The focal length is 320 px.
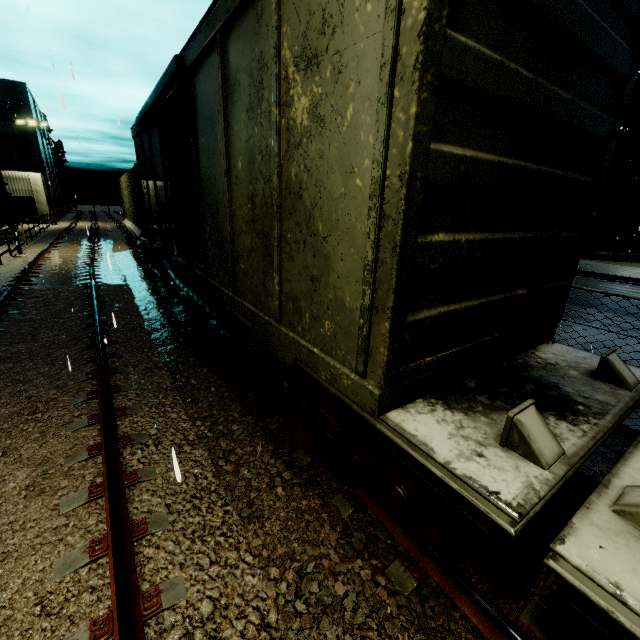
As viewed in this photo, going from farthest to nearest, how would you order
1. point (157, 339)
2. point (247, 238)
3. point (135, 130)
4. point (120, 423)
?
point (135, 130)
point (157, 339)
point (120, 423)
point (247, 238)

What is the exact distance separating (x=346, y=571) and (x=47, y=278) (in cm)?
1442

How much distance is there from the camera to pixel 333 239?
2.44 metres

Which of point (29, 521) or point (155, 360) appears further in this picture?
point (155, 360)

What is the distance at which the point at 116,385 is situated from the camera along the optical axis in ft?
16.8

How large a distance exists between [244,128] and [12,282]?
11450 mm

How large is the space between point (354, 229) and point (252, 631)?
3.01 meters

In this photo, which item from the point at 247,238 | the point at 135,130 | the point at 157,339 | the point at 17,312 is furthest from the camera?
the point at 135,130

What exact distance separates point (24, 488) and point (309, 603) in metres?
3.16

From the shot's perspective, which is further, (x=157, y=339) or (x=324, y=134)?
(x=157, y=339)

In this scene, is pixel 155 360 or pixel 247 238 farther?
pixel 155 360

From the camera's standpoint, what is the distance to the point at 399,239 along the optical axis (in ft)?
6.21

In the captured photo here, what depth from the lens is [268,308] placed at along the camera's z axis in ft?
11.9

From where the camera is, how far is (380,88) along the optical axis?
5.88 ft

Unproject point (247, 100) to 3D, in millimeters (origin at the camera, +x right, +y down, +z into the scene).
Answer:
(-735, -2227, 3246)

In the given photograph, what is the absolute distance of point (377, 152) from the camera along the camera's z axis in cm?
188

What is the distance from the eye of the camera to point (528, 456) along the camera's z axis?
1.98m

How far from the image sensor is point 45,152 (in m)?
45.6

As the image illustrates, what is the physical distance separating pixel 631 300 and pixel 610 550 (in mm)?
16506

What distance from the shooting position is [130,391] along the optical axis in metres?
5.11

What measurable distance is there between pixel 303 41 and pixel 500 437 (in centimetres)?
316

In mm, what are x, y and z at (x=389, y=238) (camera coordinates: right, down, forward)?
(425, -498, 1956)

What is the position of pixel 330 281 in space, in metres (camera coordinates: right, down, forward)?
(0.08, -0.31, 2.56)
